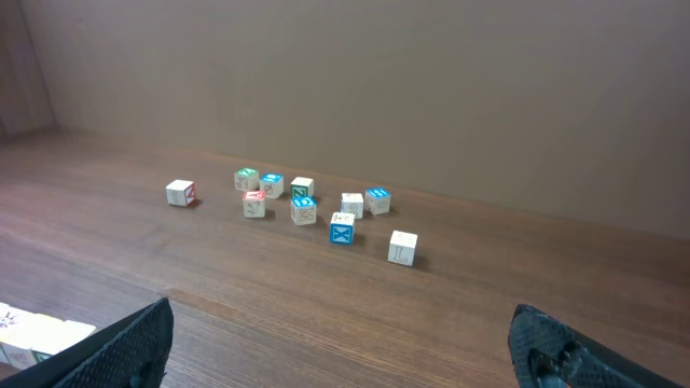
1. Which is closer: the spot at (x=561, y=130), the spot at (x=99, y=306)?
spot at (x=99, y=306)
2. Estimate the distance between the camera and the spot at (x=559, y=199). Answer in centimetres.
55.9
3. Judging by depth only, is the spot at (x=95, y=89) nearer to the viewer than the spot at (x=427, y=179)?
No
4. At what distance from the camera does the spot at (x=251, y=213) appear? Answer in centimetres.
51.1
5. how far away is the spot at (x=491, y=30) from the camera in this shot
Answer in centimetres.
49.9
